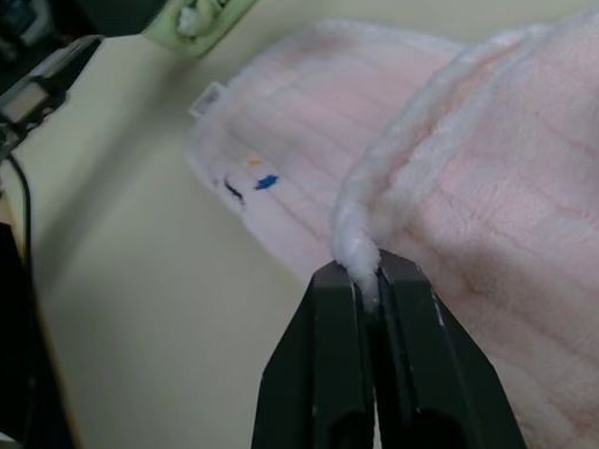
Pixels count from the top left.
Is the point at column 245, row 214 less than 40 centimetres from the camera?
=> Yes.
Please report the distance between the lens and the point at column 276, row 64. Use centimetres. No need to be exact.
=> The depth of the point at column 276, row 64 is 23 centimetres.
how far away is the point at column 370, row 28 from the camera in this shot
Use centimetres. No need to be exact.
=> The point at column 370, row 28 appears at a camera distance of 21 centimetres.
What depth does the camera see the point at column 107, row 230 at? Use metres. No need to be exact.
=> Relative to the camera, the point at column 107, row 230 sits at a depth of 0.30 metres.
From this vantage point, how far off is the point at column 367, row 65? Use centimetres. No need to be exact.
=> The point at column 367, row 65 sits 19 centimetres from the camera.
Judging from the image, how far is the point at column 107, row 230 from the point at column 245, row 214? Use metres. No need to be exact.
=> The point at column 245, row 214 lies at a distance from the point at column 107, row 230 of about 0.16 metres.
